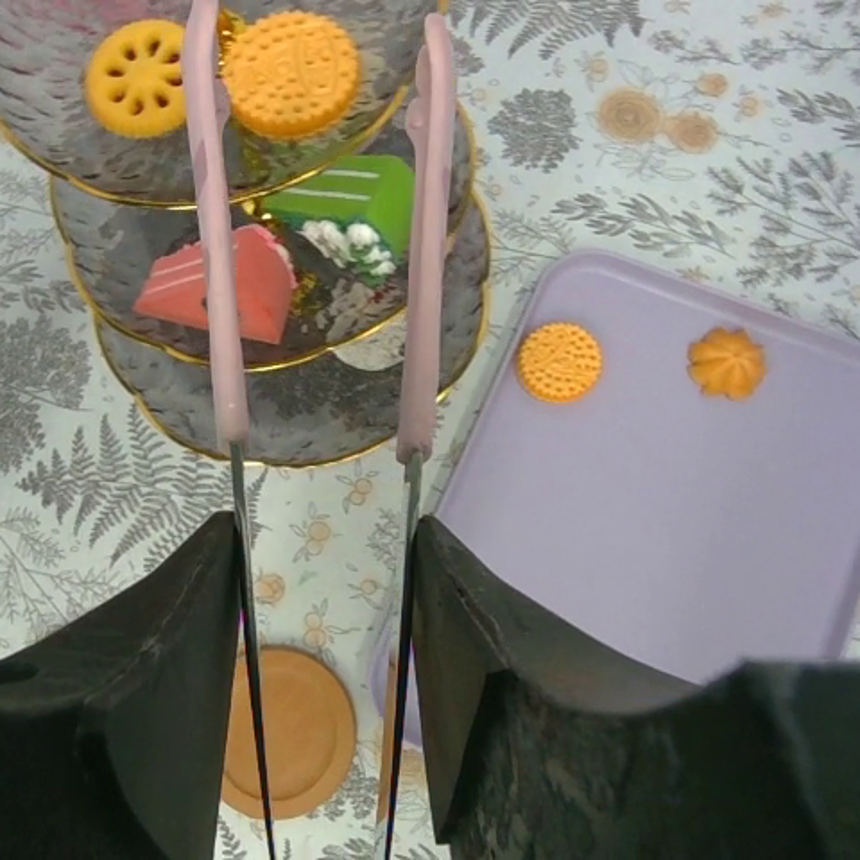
Q: Would a gripper starting at the right edge of the image have more or less risk of hitting the top tier at column 40, row 36 than one at the left edge?
A: less
Q: If you cut the picture in two and binned the half without the top tier at column 40, row 36, which half, left or right, did you bin?
A: right
